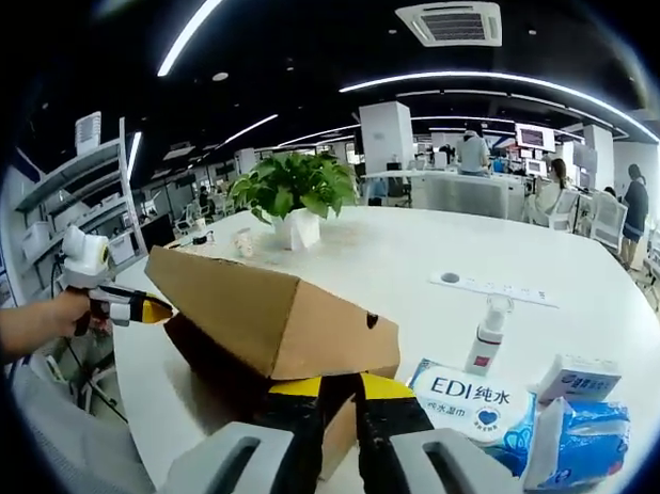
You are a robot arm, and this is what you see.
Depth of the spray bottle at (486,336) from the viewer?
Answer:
6.4 inches
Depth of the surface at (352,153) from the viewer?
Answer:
224.3 inches
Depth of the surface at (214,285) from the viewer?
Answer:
4.4 inches
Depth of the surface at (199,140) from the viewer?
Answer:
188.1 inches
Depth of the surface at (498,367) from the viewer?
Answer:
7.8 inches
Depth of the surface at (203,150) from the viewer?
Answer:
213.8 inches
